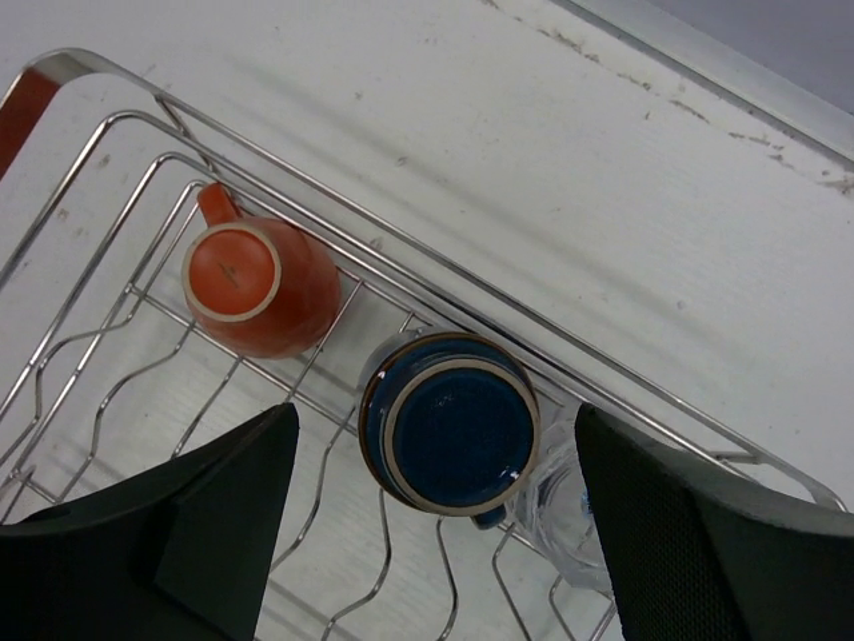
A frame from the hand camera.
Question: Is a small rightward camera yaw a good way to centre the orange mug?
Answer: No

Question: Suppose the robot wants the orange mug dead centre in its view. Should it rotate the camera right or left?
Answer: Left

